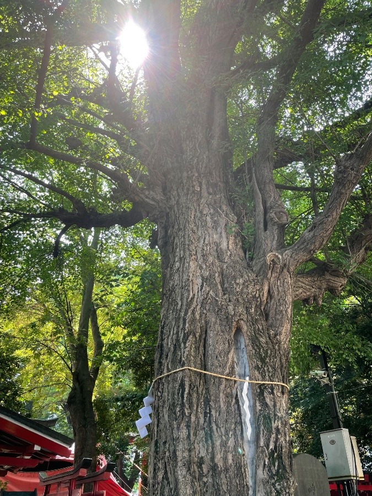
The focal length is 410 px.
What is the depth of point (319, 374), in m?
9.203
